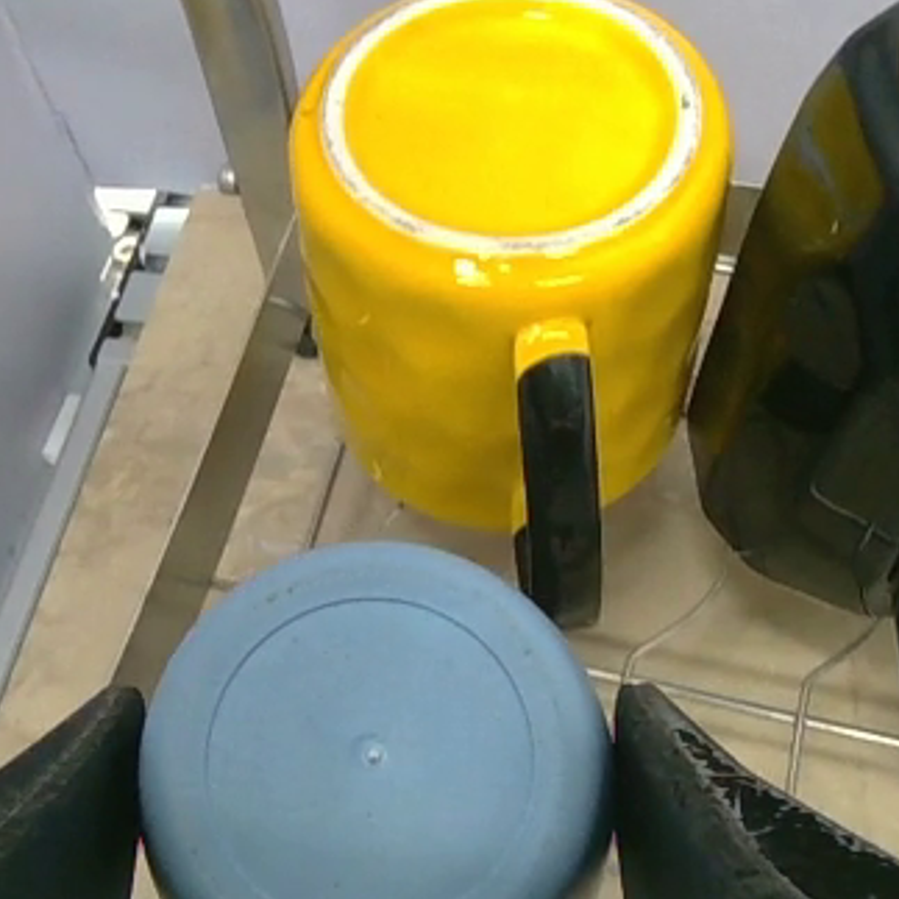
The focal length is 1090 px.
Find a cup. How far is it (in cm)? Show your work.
Position in the image: (510, 146)
Edges: (302, 244), (696, 332)
Apparent size = sqrt((696 - 302)**2 + (332 - 244)**2) = 404 px
Actual size ~ 7.8 cm
Distance = focal length * actual size / apparent size = 1090 * 7.8 / 404 = 21.0 cm
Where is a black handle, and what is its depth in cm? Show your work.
Position in the image: (555, 379)
Edges: (524, 474), (597, 474)
Apparent size = 597 - 524 = 73 px
Actual size ~ 1.3 cm
Distance = focal length * actual size / apparent size = 1090 * 1.3 / 73 = 19.4 cm
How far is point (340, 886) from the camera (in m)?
0.116
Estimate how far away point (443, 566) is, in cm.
13.4
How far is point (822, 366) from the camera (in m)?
0.190
